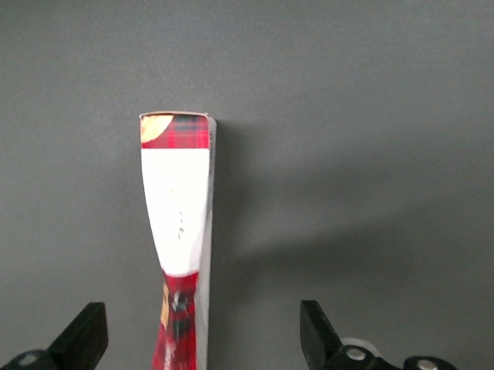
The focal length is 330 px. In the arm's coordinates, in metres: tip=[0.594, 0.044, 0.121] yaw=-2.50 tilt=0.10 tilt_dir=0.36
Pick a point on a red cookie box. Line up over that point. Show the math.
Red cookie box: at (178, 253)
Spot straight below the gripper: (223, 240)
Gap right in the picture ~ -0.015 m
Gap up in the picture ~ 0.019 m, ignoring height (the point only appears below the landing spot because of the viewpoint)
Picture right, in the arm's axes = (cos(yaw), sin(yaw)) = (cos(-2.50), sin(-2.50)) = (-0.801, -0.598)
Picture up, in the arm's axes = (-sin(yaw), cos(yaw)) = (0.598, -0.801)
Move = gap right * picture right + gap up * picture up = -0.015 * (-0.801, -0.598) + 0.019 * (0.598, -0.801) = (0.023, -0.006) m
Target = tip + move = (0.594, 0.044) + (0.023, -0.006) = (0.617, 0.038) m
Length of the move = sqrt(0.023**2 + (-0.006)**2) = 0.024 m
Lined up before moving (within 0.02 m)? 0.024 >= 0.02, so no
